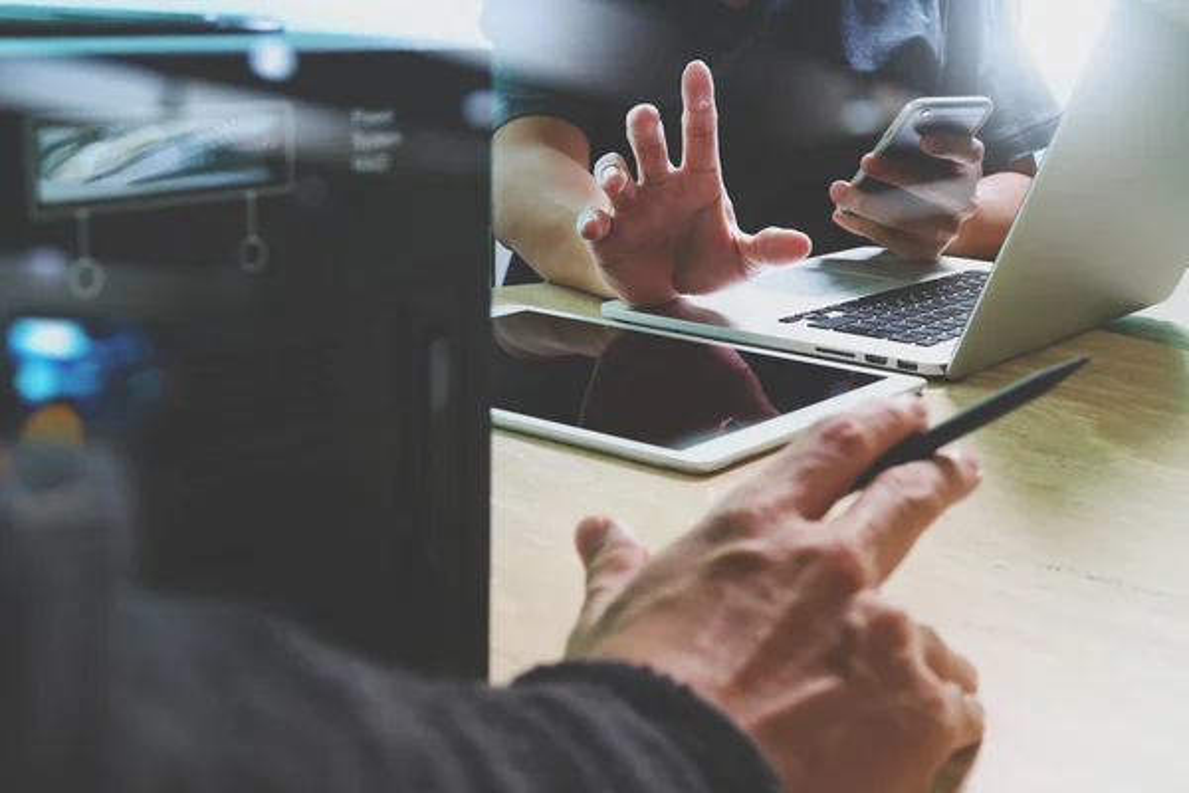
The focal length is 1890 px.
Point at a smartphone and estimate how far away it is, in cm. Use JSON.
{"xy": [926, 125], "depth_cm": 121.5}
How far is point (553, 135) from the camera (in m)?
1.498
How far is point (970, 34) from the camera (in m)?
1.581
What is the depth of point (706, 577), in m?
0.692
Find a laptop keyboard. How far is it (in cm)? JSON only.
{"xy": [906, 312], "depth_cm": 111.6}
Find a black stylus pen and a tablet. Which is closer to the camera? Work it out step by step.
Black stylus pen: pixel (972, 419), depth ~ 73.0 cm
Tablet: pixel (662, 389), depth ~ 96.3 cm
Comparison: 73.0 < 96.3
Closer to the camera: black stylus pen
